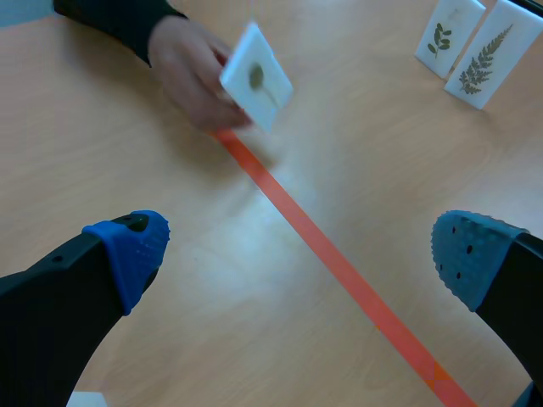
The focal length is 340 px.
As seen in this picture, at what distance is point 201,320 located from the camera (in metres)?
0.27

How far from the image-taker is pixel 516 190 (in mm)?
357

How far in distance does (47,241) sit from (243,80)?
223 millimetres

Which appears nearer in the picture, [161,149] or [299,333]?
[299,333]

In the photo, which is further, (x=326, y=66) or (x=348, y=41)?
(x=348, y=41)

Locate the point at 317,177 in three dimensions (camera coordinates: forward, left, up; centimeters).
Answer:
(34.9, -4.5, 3.4)

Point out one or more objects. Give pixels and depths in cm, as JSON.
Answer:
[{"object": "fern-like leaf", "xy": [492, 52], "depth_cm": 37.8}, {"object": "block", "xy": [256, 76], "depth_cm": 28.7}]

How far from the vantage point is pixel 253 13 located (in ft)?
1.63

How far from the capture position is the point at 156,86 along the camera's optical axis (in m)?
0.41

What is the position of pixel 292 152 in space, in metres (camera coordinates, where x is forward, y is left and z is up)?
(0.365, -0.020, 0.064)

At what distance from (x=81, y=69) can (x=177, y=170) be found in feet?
0.69

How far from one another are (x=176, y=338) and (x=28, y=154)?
25.2 centimetres

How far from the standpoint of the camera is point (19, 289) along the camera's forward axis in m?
0.06

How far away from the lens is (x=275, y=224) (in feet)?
1.04

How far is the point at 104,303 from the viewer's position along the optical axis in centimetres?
8.6

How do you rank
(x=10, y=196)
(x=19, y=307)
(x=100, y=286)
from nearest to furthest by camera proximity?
(x=19, y=307), (x=100, y=286), (x=10, y=196)

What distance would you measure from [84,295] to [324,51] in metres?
0.47

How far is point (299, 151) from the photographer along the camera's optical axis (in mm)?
365
